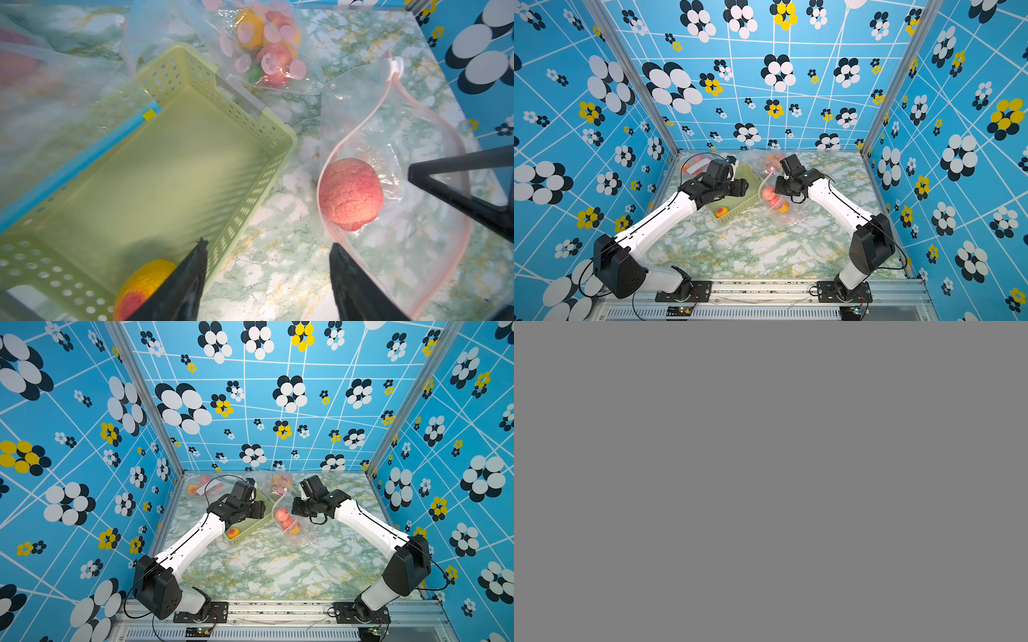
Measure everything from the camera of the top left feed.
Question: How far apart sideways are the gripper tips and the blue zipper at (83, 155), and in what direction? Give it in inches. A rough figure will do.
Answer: Left 8 inches

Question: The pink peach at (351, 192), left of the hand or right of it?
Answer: Right

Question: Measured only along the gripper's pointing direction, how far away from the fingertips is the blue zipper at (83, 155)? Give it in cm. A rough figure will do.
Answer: Roughly 12 centimetres

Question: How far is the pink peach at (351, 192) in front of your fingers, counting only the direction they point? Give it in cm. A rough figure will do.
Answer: Roughly 12 centimetres

